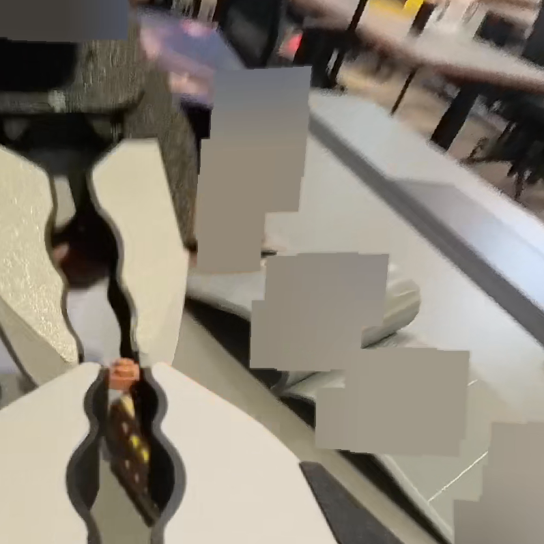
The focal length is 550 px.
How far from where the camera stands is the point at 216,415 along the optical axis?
10.6cm

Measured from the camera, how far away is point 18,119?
0.591 feet

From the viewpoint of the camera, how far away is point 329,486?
0.299 feet

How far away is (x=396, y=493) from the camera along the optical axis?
0.290m
